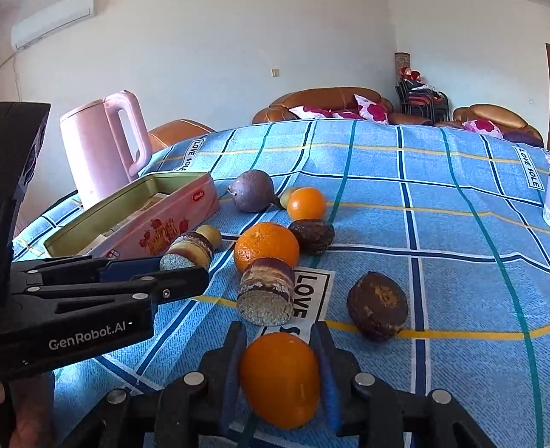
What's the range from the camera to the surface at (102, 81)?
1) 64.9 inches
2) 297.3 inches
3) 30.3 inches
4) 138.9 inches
1) 64.9 inches

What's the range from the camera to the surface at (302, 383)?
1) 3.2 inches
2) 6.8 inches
1) 3.2 inches

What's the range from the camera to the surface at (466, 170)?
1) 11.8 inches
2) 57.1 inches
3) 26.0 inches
1) 11.8 inches

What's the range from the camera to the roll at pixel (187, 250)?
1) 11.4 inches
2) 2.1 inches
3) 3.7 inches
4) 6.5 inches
4) 6.5 inches

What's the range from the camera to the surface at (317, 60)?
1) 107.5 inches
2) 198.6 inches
1) 107.5 inches

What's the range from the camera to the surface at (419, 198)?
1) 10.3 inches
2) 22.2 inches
1) 10.3 inches

